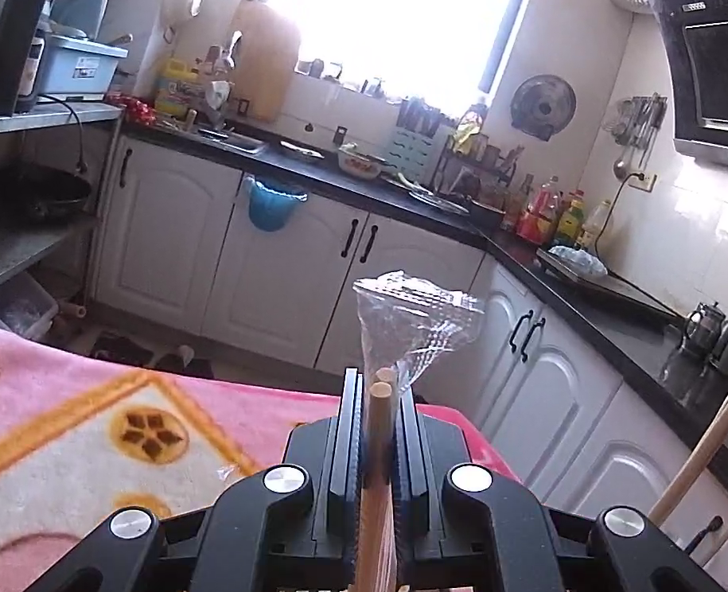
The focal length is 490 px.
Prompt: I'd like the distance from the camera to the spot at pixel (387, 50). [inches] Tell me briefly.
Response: The z-distance from the camera to the spot at pixel (387, 50) is 76.1 in.

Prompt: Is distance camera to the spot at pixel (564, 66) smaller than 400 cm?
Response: Yes

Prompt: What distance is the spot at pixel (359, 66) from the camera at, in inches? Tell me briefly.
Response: Seen from the camera, the spot at pixel (359, 66) lies at a depth of 76.5 in.

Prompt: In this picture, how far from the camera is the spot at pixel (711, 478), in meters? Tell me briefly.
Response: From the lens, the spot at pixel (711, 478) is about 0.565 m away.

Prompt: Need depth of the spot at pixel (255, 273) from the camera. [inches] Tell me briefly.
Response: The spot at pixel (255, 273) appears at a camera distance of 60.9 in.

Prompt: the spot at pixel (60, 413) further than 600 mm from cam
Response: No

